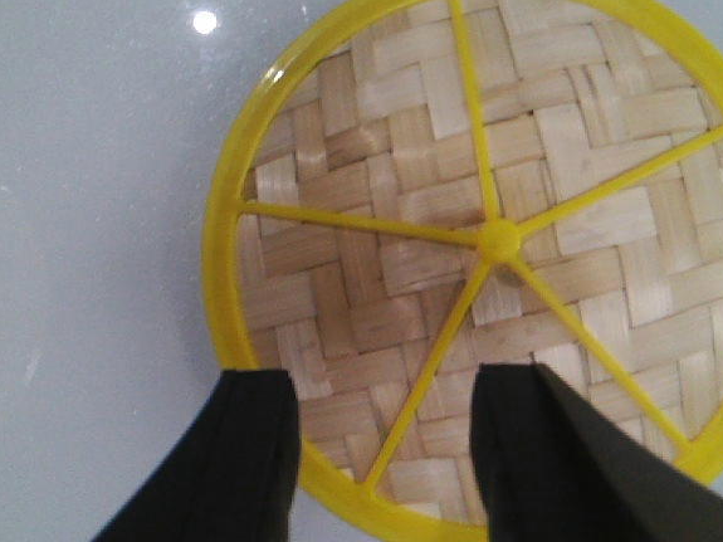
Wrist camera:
1. Range to point (546, 457)?
about 89 millimetres
2. Camera-to-point (268, 141) range?
about 234 millimetres
3. Tell me the distance from the viewpoint to point (14, 234).
about 264 millimetres
4. what depth is point (151, 210) at
about 259 millimetres
5. Let me know the depth of point (199, 74).
about 261 millimetres
